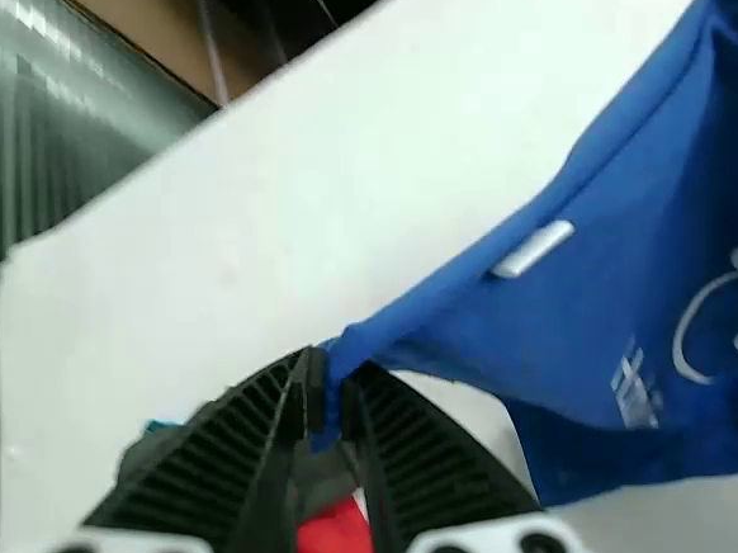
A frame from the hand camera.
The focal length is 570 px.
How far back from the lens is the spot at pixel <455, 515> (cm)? 8.2 centimetres
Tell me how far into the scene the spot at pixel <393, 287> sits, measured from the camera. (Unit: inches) 16.1 inches
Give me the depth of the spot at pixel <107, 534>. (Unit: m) 0.073 metres
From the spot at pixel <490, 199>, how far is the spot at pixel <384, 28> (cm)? 20.1 centimetres
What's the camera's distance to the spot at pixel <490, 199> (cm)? 39.8 centimetres
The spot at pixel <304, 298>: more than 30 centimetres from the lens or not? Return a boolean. True
